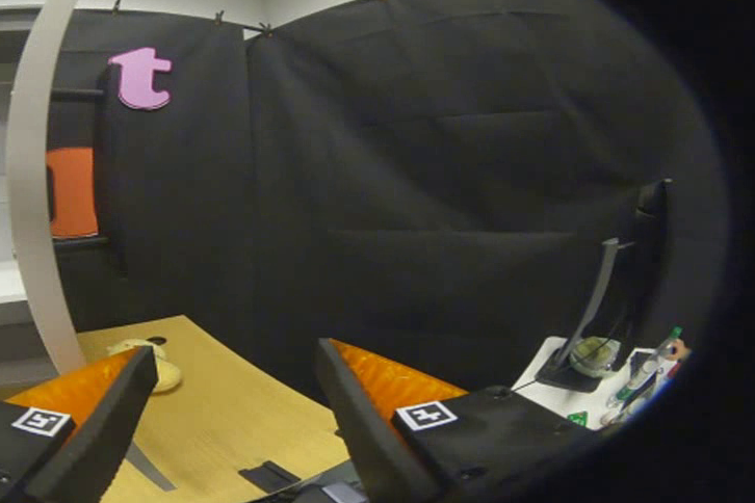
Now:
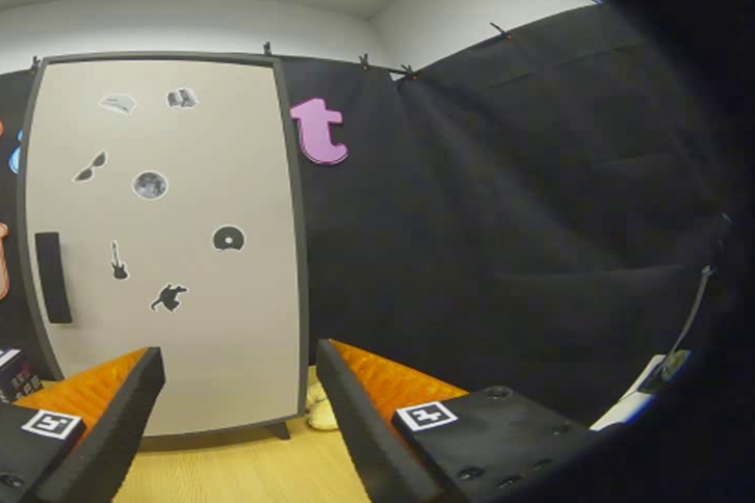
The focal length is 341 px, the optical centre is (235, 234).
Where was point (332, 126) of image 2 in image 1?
[157, 73]
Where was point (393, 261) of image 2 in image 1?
[210, 212]
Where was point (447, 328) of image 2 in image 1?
[274, 286]
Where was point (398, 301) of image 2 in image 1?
[217, 255]
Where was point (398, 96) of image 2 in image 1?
[244, 49]
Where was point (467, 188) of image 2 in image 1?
[297, 140]
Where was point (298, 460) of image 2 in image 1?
hidden
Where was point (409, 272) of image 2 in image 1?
[229, 225]
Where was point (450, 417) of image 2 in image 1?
on the gripper
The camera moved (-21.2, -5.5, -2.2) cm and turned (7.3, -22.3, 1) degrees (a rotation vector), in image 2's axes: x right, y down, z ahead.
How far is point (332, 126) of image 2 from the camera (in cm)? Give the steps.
Match in image 1: (157, 73)
Lens distortion: too large to triangulate
Depth ≈ 118.9 cm
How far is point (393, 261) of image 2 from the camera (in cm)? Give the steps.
Match in image 1: (210, 212)
Lens distortion: too large to triangulate
Depth ≈ 118.0 cm
